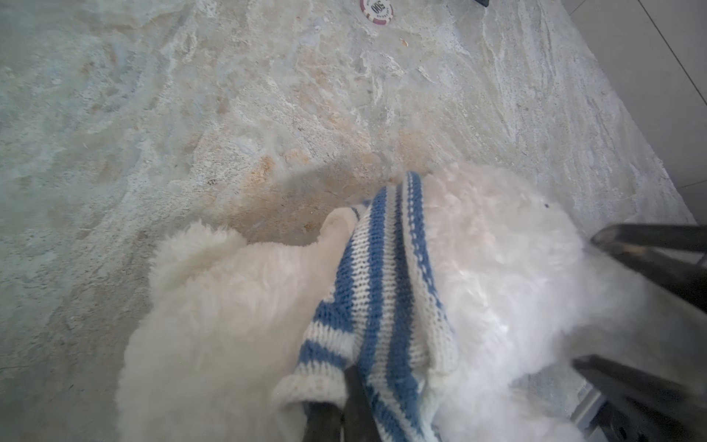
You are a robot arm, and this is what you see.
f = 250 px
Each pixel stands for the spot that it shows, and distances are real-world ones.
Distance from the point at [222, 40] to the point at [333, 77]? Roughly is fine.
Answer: The distance is about 11 centimetres.
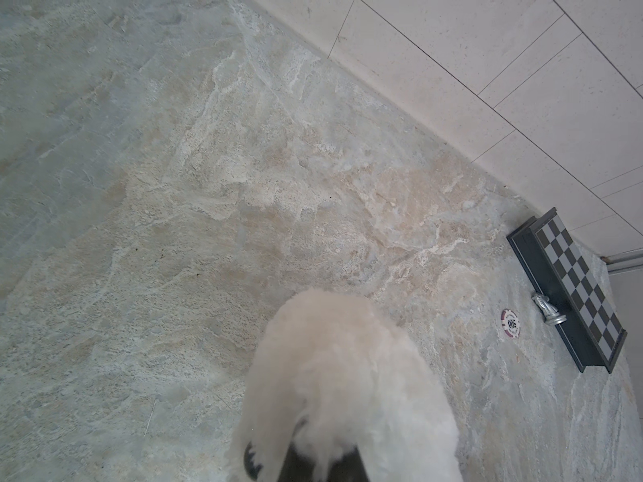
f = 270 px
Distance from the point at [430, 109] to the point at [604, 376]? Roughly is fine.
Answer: The distance is about 55 centimetres.
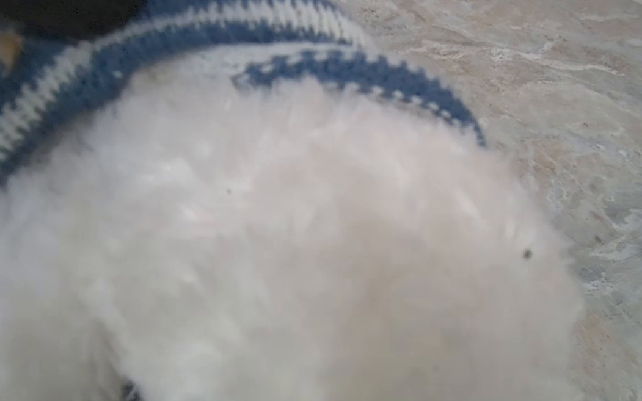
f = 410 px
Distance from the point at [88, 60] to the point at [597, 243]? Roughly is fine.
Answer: The distance is about 26 centimetres.
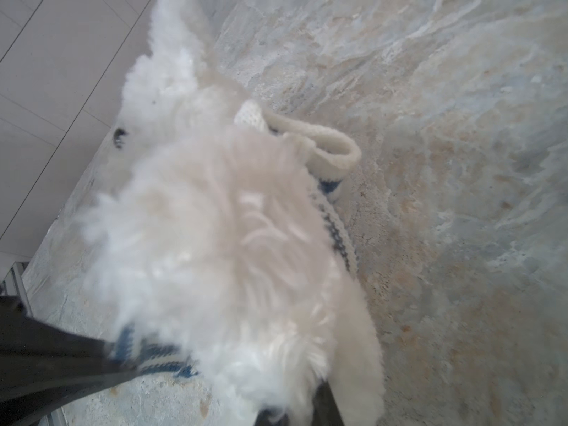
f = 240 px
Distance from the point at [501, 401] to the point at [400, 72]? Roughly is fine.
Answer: The distance is about 23 centimetres.
